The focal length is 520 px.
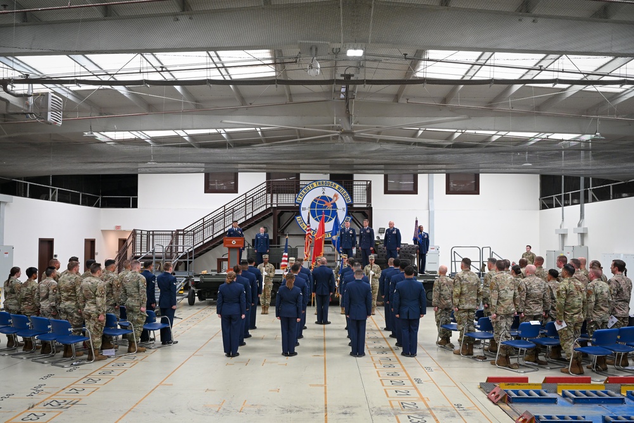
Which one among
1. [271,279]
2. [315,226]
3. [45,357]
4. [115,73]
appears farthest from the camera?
[315,226]

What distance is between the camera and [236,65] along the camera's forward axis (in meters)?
12.6

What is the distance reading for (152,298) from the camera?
10898 mm

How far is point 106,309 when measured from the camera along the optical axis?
374 inches

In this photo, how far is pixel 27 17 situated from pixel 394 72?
27.7 feet

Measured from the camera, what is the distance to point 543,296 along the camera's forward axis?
30.1 feet

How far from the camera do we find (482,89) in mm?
14258

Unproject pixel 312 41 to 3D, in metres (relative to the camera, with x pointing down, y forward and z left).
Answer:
(-2.70, 8.23, 0.08)

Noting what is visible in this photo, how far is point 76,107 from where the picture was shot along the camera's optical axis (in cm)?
1409

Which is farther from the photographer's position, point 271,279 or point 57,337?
point 271,279

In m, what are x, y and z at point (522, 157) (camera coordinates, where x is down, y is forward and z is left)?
(-1.28, 12.33, -4.90)

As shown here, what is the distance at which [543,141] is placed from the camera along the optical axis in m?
12.2

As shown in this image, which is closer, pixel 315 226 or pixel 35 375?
pixel 35 375

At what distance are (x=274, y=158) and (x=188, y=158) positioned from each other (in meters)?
2.02

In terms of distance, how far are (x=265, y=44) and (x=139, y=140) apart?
9931 millimetres

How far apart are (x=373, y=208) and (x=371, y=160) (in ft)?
39.3

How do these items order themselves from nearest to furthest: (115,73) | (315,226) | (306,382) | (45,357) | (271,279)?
(306,382), (45,357), (115,73), (271,279), (315,226)

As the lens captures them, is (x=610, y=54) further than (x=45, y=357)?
No

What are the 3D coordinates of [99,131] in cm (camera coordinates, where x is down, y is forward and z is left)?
(-211, 1368, 576)

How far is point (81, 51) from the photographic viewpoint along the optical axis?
8430 mm

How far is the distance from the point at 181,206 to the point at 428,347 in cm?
1727

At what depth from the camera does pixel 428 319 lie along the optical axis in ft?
47.3

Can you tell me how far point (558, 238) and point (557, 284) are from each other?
15.3m
